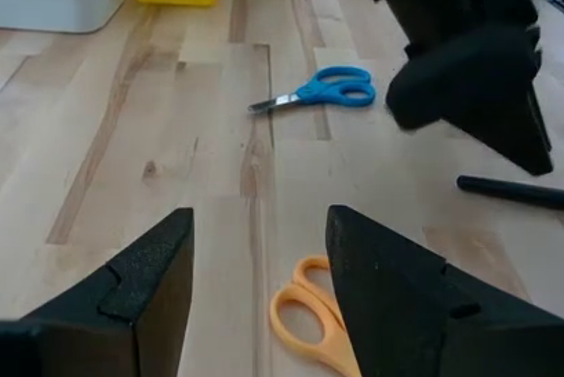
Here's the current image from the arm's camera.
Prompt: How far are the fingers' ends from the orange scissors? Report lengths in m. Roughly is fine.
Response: Approximately 0.13 metres.

